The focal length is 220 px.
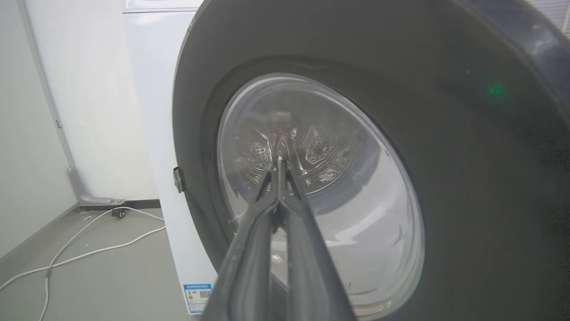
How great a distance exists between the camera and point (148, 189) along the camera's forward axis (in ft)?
3.53

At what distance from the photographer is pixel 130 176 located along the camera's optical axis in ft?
3.42

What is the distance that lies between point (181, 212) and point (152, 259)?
51.8 centimetres

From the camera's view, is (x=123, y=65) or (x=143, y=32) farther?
(x=123, y=65)

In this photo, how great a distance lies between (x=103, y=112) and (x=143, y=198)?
1.450 feet

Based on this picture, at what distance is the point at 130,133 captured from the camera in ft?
3.19

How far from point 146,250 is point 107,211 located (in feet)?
1.37

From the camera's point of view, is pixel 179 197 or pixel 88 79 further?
pixel 88 79

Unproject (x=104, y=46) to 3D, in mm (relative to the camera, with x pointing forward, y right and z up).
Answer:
(843, -724, 435)

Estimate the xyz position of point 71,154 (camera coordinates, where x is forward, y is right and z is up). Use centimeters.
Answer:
(97.9, -99.9, 0.0)

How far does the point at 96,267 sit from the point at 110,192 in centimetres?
41.1

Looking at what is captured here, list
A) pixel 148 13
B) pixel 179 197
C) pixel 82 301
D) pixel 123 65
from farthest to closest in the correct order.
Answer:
pixel 123 65 → pixel 82 301 → pixel 179 197 → pixel 148 13

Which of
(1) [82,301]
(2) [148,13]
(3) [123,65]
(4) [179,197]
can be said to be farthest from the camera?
(3) [123,65]

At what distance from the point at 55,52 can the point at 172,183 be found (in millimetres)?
942

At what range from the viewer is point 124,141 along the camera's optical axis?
98.3 cm

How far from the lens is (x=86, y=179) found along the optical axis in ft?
3.37

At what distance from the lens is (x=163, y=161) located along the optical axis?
1.371ft

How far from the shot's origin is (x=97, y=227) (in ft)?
3.21

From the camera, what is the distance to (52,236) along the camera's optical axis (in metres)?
0.91

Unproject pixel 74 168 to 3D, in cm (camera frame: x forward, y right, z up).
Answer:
(100.2, -100.5, -6.6)

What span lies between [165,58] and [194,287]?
20.84 inches

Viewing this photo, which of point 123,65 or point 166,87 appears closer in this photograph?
point 166,87

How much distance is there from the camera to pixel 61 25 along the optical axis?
2.619 ft
